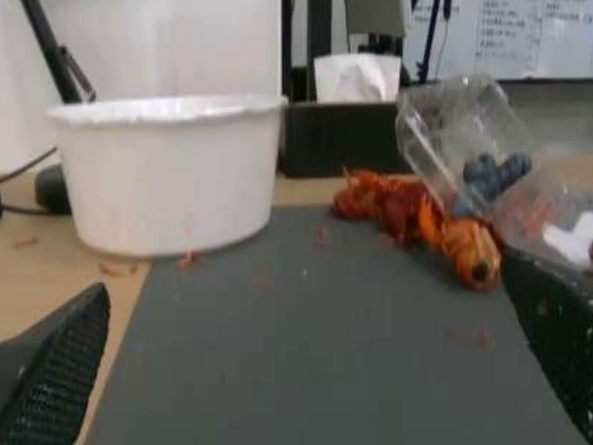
I need to know which of the point at (x=121, y=418) and the bowl at (x=171, y=167) is farther from the camera. Answer in a sentence.
=> Of the two, the point at (x=121, y=418) and the bowl at (x=171, y=167), the farther is the bowl at (x=171, y=167).
For the point at (x=158, y=363) and the point at (x=88, y=177), whose distance to the camera is larger? Answer in a sentence.
=> Between the point at (x=158, y=363) and the point at (x=88, y=177), the more distant from the lens is the point at (x=88, y=177).
Range to the point at (x=335, y=260)? Answer in a sentence.
=> Seen from the camera, the point at (x=335, y=260) lies at a depth of 38.7cm.
